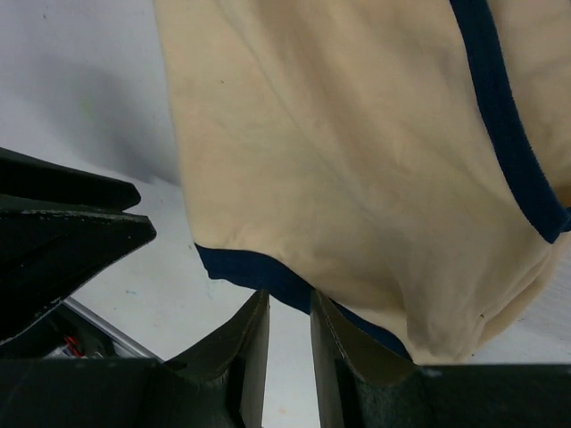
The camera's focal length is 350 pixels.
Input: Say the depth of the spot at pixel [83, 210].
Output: Maybe 15.2 cm.
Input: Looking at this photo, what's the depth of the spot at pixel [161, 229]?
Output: Its depth is about 23.4 cm.
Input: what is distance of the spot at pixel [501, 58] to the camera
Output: 9.6 cm from the camera.
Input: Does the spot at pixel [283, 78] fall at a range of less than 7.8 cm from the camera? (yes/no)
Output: No.
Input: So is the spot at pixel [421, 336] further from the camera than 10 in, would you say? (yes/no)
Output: No.
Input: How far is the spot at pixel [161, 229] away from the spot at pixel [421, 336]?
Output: About 17.2 cm, straight-line.
